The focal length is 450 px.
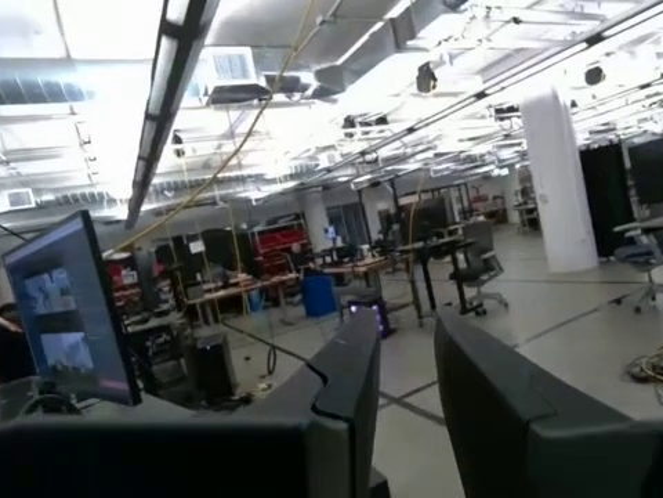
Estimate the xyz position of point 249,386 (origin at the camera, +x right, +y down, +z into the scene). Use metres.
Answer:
(-0.775, 1.310, 4.328)

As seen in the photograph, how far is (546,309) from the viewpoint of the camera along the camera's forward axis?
15.045ft

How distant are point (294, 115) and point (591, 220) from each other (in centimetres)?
386.1

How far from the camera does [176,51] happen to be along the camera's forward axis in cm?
211.8

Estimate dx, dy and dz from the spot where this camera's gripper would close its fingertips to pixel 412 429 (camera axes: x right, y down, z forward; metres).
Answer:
(0.520, 1.176, 2.822)

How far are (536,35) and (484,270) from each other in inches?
103.04

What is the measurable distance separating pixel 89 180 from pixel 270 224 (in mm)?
2048

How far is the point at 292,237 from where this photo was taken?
5.826 meters

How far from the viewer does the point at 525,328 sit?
4.175 m

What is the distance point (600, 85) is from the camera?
4912 mm

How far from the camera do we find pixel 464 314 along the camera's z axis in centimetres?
506.2

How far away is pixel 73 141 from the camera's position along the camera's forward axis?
4.863 meters

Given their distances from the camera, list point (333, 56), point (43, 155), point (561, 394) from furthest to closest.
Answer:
1. point (43, 155)
2. point (333, 56)
3. point (561, 394)

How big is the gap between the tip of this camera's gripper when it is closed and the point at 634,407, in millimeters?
3089

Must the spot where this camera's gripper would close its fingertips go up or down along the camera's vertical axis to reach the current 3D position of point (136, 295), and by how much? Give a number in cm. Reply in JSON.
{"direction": "down", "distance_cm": 36.3}

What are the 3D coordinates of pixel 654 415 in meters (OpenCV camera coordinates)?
(1.807, 0.934, 2.360)

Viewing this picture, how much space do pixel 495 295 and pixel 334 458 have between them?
18.789 ft

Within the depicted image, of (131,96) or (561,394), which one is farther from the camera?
(131,96)

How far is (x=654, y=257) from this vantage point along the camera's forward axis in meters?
3.506

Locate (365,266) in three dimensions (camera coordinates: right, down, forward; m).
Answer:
(0.428, 0.214, 5.550)

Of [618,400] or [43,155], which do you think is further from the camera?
[43,155]

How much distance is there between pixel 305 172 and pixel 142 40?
2612mm

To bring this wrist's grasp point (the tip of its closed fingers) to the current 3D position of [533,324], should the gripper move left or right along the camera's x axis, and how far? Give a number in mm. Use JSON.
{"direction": "right", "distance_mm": 1968}

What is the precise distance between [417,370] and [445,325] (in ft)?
13.331

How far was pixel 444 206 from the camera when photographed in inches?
205.61

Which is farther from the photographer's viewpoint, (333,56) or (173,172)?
(173,172)

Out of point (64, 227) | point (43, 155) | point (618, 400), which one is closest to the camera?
point (64, 227)
